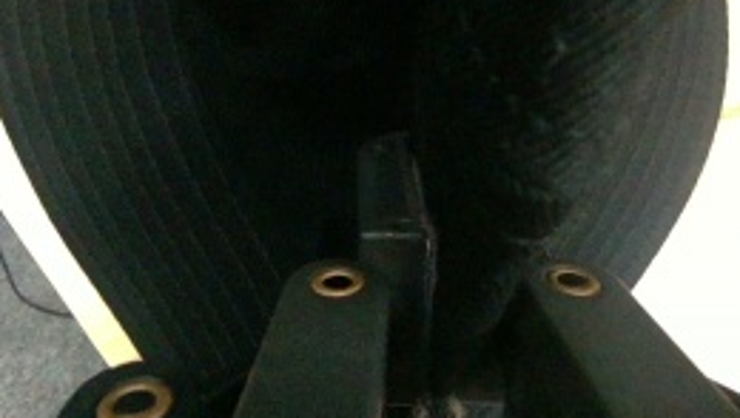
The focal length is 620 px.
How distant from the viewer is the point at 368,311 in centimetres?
7.2

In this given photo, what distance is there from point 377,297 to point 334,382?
1.6 cm

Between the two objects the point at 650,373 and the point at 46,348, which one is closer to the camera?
the point at 650,373

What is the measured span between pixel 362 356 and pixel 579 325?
0.081 feet

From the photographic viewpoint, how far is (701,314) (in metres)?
0.351

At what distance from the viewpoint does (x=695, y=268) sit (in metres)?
0.353

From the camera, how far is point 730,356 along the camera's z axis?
13.85 inches

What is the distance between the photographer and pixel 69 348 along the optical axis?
90.5 centimetres

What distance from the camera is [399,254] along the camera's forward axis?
0.083 m

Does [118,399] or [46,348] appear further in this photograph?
[46,348]

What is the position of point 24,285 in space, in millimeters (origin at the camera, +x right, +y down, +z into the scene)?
(-508, 112, 905)

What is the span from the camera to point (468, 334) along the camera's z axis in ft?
0.282

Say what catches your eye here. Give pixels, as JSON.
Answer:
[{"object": "black hat", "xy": [328, 38]}]

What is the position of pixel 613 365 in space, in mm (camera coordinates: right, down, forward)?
(25, 16, 64)

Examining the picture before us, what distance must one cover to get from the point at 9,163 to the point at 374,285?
0.315m

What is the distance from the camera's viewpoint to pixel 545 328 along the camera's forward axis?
72 millimetres

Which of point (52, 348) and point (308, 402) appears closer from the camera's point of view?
point (308, 402)

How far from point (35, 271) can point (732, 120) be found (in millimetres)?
904
